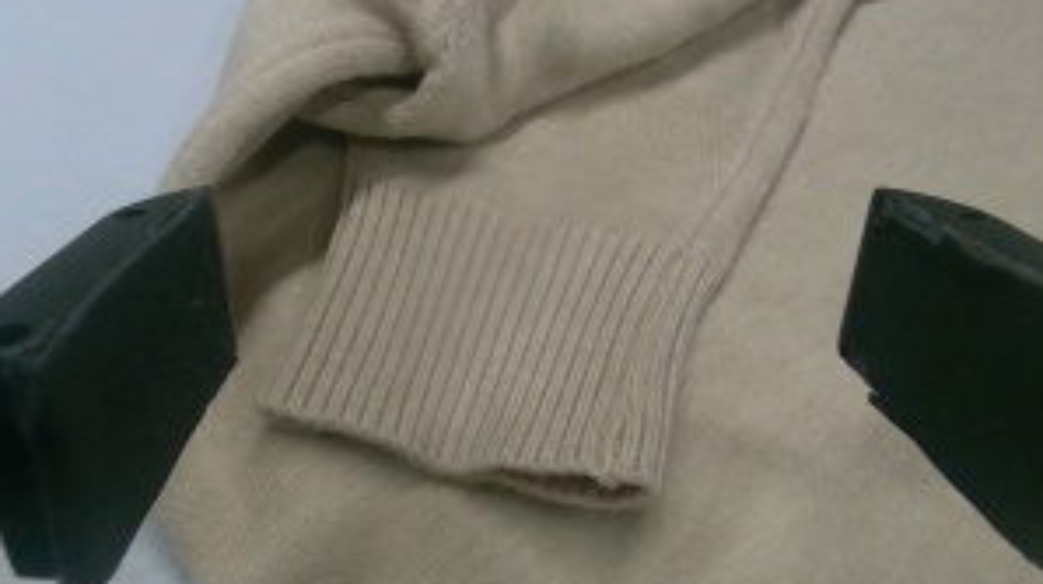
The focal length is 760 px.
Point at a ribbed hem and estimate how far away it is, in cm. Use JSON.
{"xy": [495, 340], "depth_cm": 16.3}
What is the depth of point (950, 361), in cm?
8.2
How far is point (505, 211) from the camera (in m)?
0.18
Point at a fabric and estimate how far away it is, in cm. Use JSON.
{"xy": [540, 208], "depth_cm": 18.2}
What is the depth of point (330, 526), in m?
0.14
